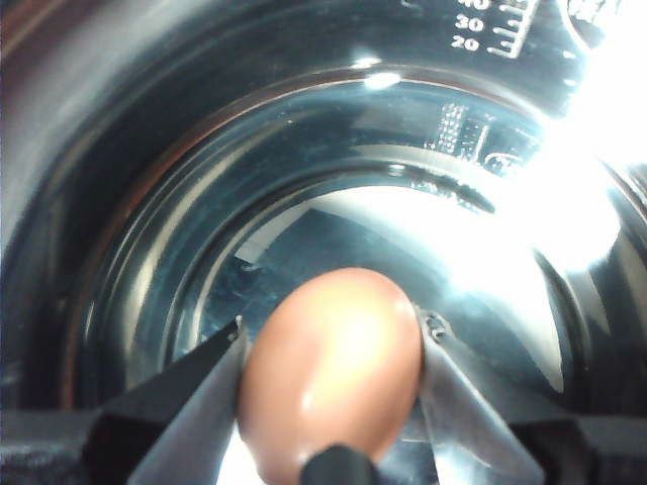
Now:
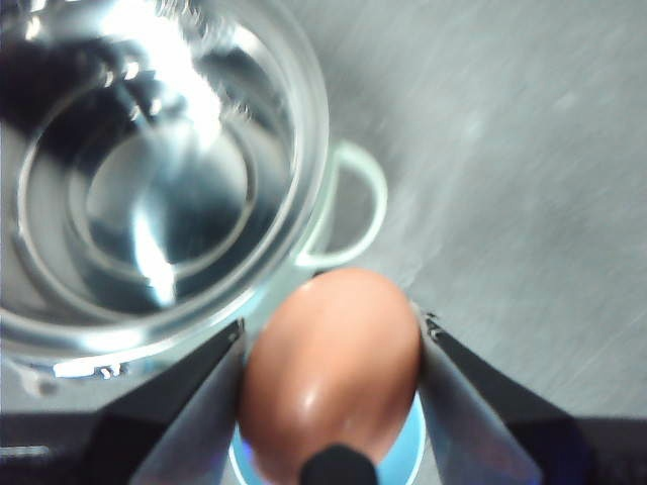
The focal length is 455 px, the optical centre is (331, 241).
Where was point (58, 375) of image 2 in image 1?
out of view
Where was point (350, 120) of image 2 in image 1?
out of view
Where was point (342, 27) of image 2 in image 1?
out of view
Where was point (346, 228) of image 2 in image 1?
out of view
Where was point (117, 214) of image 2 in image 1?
hidden
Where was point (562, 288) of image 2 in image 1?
out of view
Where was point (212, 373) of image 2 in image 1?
on the gripper
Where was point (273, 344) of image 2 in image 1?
moved
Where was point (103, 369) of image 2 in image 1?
out of view
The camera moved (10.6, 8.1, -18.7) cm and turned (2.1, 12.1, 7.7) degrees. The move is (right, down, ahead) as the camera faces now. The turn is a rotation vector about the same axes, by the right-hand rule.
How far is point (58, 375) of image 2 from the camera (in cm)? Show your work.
Same point in image 1: out of view, so can't triangulate
Depth by eye ~ 22.3 cm
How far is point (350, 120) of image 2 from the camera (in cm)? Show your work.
Same point in image 1: out of view, so can't triangulate
Depth by eye ~ 38.4 cm
